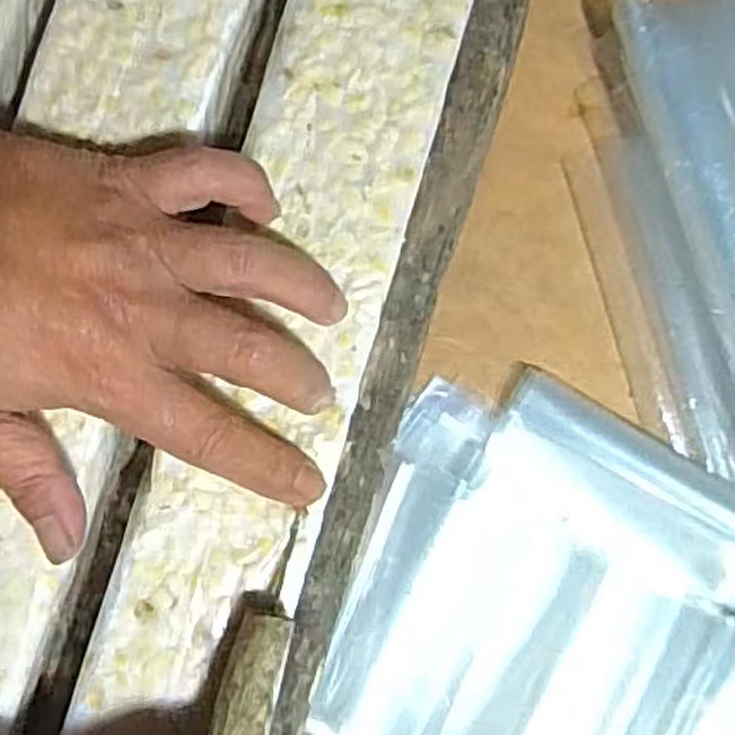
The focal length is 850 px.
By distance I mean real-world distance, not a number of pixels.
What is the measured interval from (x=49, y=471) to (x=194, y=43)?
0.521 ft

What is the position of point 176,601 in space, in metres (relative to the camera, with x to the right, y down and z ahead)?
(-0.068, 0.083, 0.293)

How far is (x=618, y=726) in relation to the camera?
0.34 metres

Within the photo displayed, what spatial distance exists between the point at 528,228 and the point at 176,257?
0.17 metres

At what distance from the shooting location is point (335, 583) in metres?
0.33

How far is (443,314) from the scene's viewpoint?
1.219 ft

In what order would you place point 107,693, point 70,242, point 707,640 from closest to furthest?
point 70,242, point 107,693, point 707,640

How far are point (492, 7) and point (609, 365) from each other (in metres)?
0.15

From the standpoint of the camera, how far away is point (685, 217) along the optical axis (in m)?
0.35

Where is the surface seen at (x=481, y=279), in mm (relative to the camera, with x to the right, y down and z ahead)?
(47, -36, 375)

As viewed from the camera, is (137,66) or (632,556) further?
(632,556)

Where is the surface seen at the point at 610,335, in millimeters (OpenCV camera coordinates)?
(101, -12, 376)

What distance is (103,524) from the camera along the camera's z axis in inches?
12.85

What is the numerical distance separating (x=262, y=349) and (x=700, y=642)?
215 millimetres

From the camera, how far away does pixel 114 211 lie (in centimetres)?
26.3

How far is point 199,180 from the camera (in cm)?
27.1

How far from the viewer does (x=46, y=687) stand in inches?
12.46

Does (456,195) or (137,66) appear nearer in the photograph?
(137,66)

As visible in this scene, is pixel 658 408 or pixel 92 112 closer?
pixel 92 112

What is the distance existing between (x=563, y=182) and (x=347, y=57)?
117 millimetres

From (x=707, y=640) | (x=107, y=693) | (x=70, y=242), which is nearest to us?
(x=70, y=242)

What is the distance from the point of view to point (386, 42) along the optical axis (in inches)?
12.32

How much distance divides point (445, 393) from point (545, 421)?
1.68 inches
